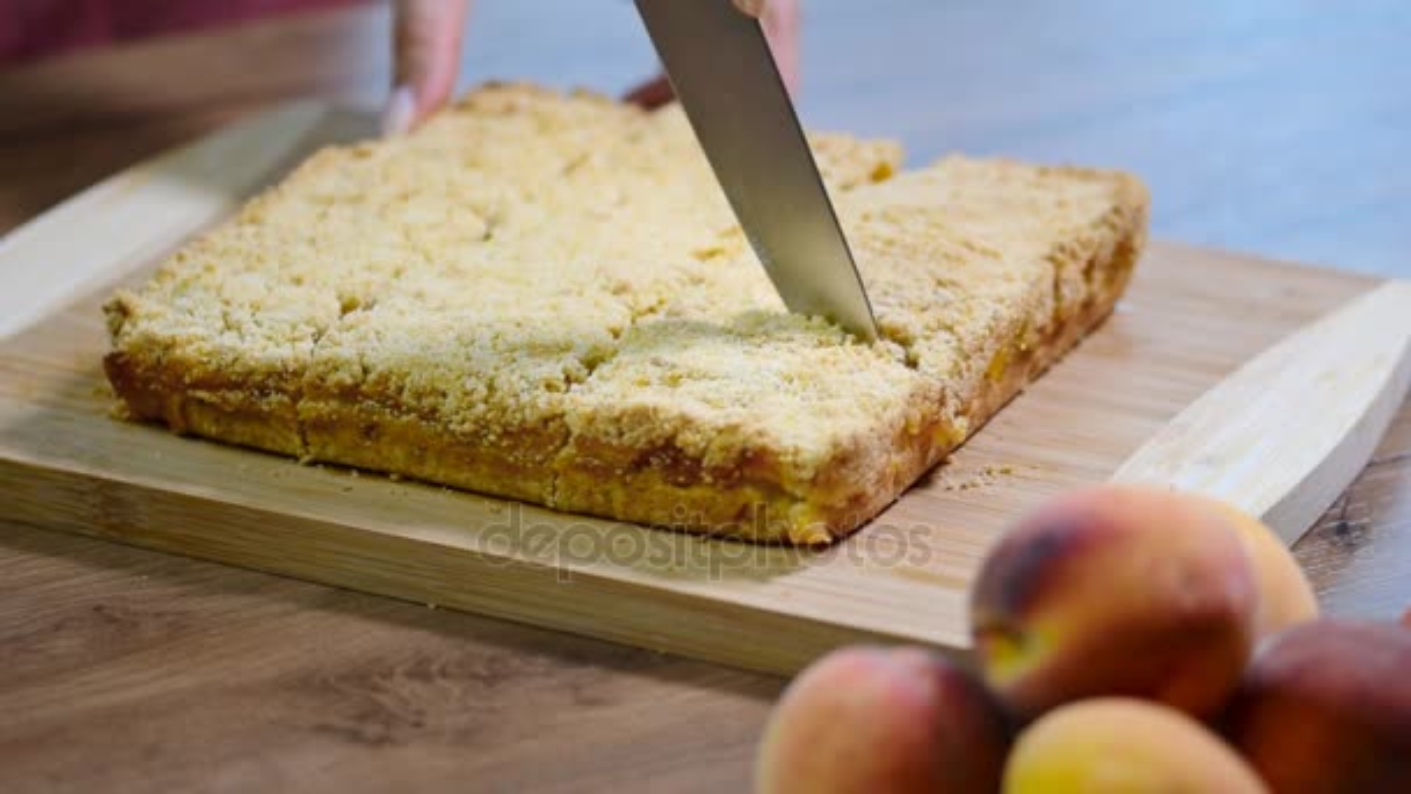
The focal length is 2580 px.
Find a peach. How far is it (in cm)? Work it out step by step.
Position in the image: (1117, 602)
Endpoints: (971, 618), (1256, 588)
Apparent size = sqrt((1256 - 971)^2 + (618 - 588)^2) = 287 px
Actual size: about 6.4 cm
Depth = focal length * actual size / apparent size = 2580 * 6.4 / 287 = 57.5 cm
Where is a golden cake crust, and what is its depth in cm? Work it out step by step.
Position in the image: (620, 316)
Endpoints: (112, 323), (1108, 309)
Apparent size = sqrt((1108 - 112)^2 + (323 - 309)^2) = 996 px
Actual size: about 30.9 cm
Depth = focal length * actual size / apparent size = 2580 * 30.9 / 996 = 80.0 cm
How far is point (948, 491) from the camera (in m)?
0.769
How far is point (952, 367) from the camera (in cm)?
77.1
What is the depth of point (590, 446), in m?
0.737
